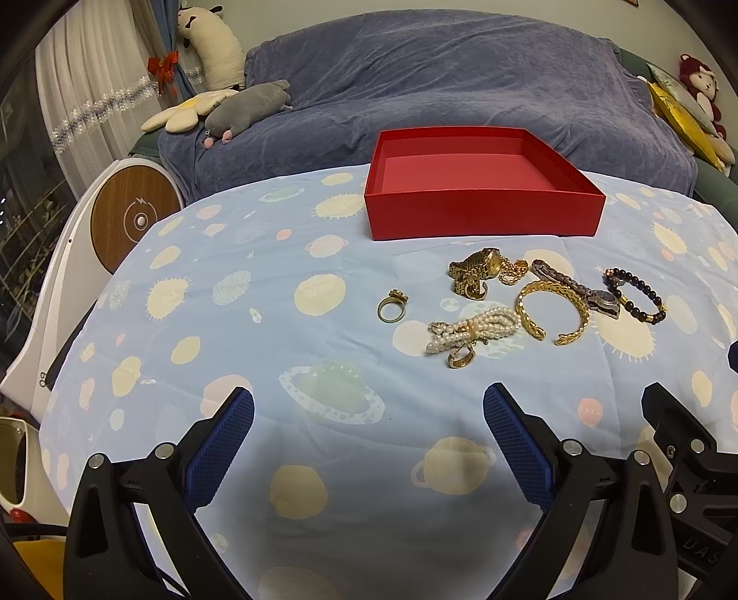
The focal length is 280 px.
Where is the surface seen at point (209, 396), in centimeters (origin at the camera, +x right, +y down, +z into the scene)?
(-12.0, 6.4, 18.2)

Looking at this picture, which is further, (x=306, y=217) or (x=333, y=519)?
(x=306, y=217)

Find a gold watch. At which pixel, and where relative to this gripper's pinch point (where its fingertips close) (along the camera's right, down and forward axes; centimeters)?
(477, 270), offset (8.4, -6.6, 8.1)

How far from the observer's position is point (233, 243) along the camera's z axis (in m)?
0.320

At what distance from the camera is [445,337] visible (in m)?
0.174

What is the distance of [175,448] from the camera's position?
2.55 inches

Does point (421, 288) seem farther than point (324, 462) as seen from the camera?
Yes

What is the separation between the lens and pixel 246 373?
0.191m

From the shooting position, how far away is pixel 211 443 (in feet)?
0.245

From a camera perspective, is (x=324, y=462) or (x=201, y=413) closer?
(x=324, y=462)

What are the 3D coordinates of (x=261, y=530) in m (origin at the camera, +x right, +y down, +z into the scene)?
(-0.061, 0.123, 0.116)

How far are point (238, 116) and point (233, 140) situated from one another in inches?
4.64

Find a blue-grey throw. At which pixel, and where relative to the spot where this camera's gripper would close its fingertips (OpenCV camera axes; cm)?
(438, 87), offset (26.9, -91.3, 72.2)

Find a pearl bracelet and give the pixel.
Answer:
[470, 332]

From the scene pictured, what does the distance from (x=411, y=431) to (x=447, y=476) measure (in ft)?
0.108

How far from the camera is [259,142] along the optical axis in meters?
0.831

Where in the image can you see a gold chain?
(512,273)

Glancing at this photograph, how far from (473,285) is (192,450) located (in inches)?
7.80

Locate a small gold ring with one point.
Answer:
(462, 361)

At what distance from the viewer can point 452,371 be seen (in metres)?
0.168

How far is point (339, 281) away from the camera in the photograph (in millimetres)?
240

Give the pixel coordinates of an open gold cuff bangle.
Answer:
[551,310]

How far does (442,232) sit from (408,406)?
6.50 inches
